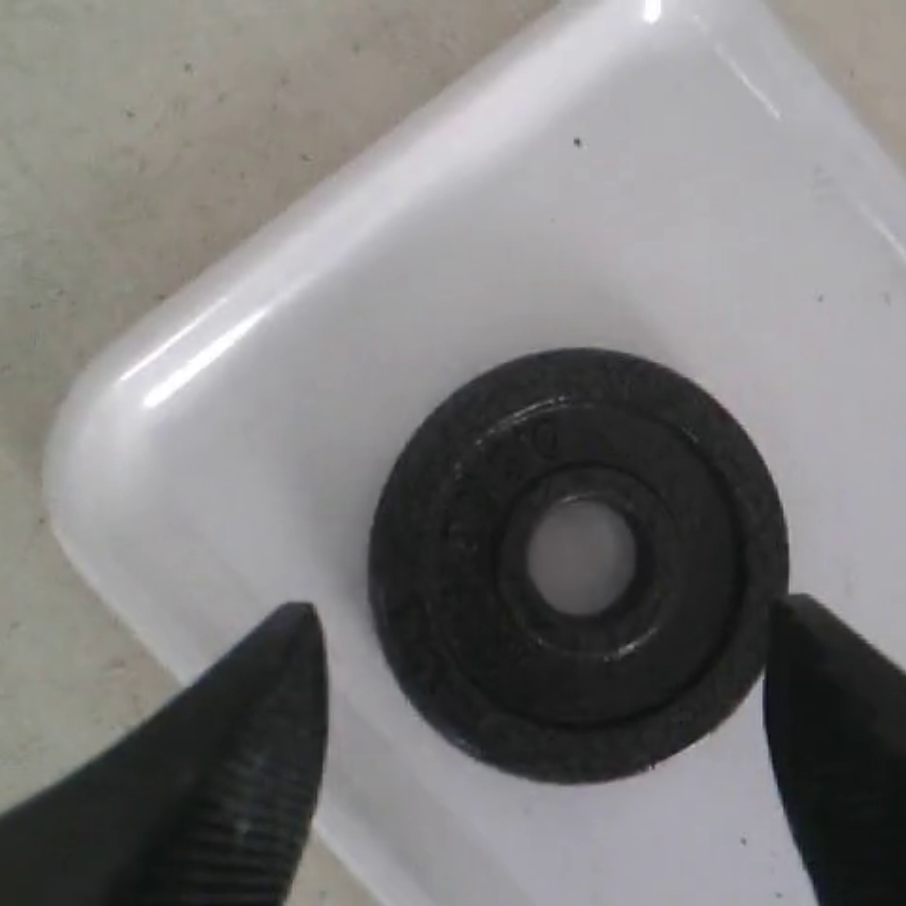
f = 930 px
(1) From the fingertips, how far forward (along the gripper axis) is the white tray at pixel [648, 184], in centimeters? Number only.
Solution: 13.0
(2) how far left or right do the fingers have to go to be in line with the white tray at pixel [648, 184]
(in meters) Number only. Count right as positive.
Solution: +0.025
